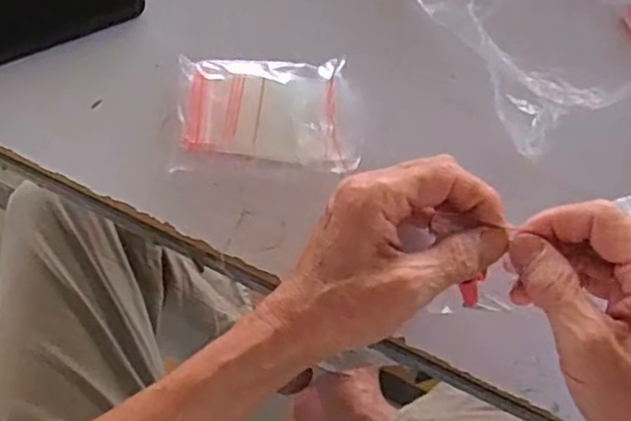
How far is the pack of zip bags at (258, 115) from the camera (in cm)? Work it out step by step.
Edges: (177, 113), (361, 113)
True span ≈ 11.2 cm
Apparent span = 361 - 177 = 184 px
Focal length ≈ 680 px
Distance = focal length * true span / apparent span = 680 * 11.2 / 184 = 41.4 cm
